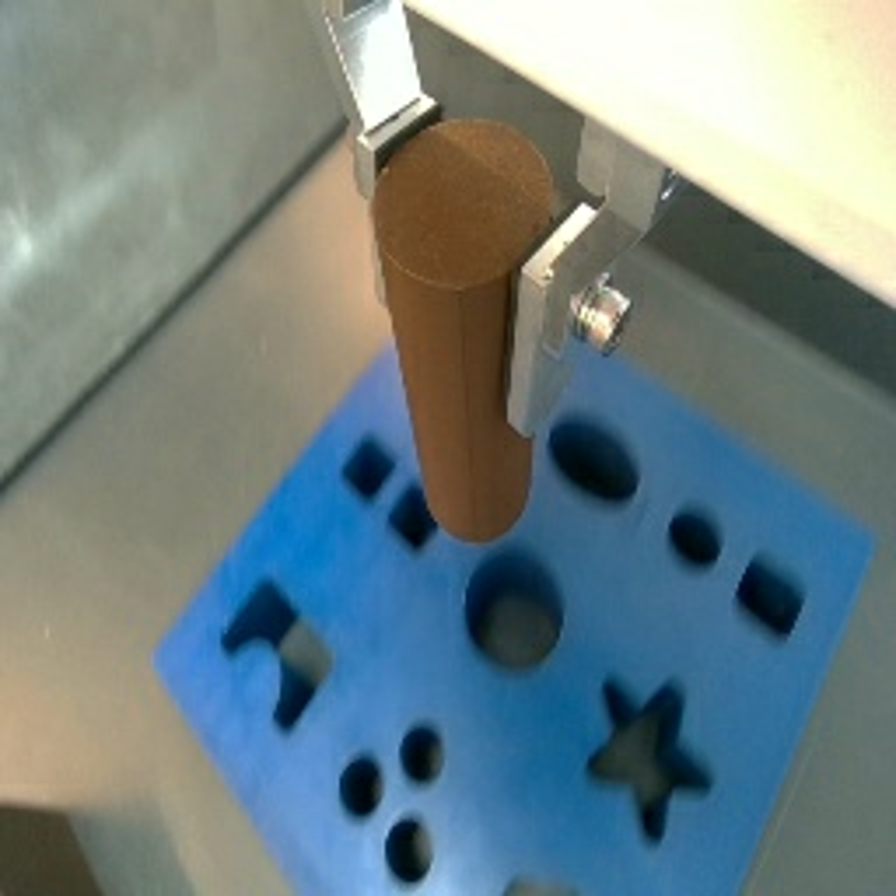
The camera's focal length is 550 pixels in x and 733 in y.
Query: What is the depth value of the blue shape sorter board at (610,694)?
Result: 23 centimetres
